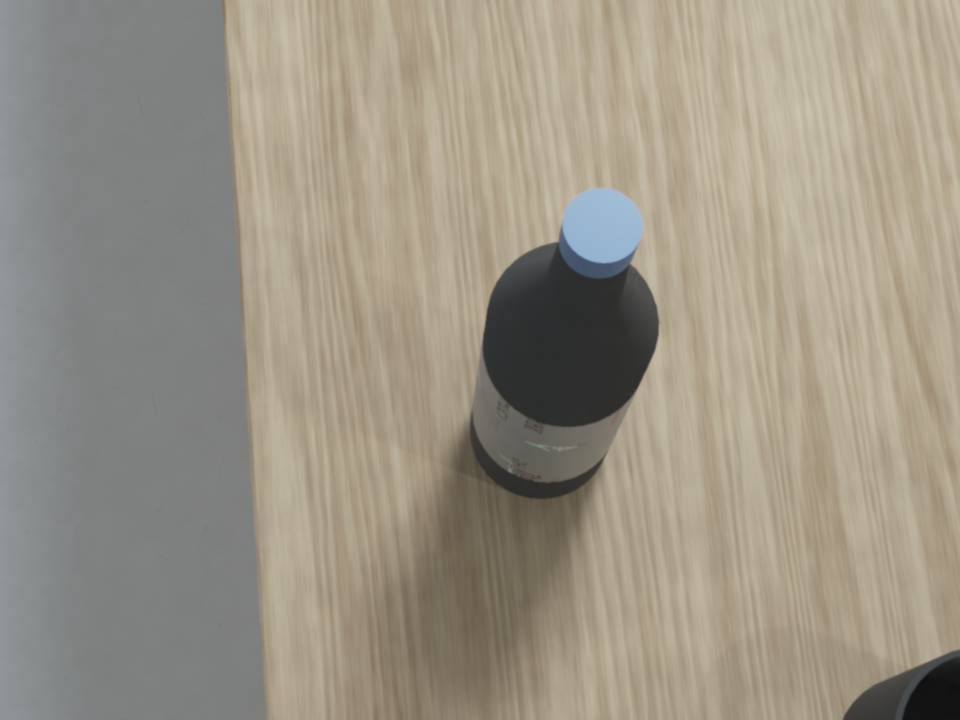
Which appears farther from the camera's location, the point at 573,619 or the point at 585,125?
the point at 585,125

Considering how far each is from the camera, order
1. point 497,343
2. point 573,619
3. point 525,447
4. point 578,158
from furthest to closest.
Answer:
1. point 578,158
2. point 573,619
3. point 525,447
4. point 497,343

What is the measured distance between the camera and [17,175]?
191.0cm

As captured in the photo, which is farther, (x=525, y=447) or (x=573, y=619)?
(x=573, y=619)

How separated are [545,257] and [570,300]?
42 mm

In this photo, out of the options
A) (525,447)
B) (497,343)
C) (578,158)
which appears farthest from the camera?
(578,158)

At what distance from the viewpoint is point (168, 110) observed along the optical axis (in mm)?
1942

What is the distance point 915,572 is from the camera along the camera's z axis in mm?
915

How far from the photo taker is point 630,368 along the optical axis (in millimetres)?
735

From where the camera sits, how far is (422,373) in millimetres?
935

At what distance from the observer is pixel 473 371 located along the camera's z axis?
93.7 centimetres

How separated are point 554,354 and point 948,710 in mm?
329

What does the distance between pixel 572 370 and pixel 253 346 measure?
0.268 metres

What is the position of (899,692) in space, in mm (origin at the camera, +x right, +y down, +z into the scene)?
(194, 154, 794)

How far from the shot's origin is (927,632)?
35.67 inches

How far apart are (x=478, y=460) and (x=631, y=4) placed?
0.954ft

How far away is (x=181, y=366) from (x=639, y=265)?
3.236 feet

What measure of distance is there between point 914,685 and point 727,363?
0.225 metres

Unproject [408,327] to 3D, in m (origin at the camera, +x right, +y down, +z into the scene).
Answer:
(-0.039, -0.018, 0.943)

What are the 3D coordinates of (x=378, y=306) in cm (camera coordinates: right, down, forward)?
(-5.6, -2.9, 94.6)

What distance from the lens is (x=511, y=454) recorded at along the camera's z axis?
2.780ft

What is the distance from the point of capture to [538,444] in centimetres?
81.0
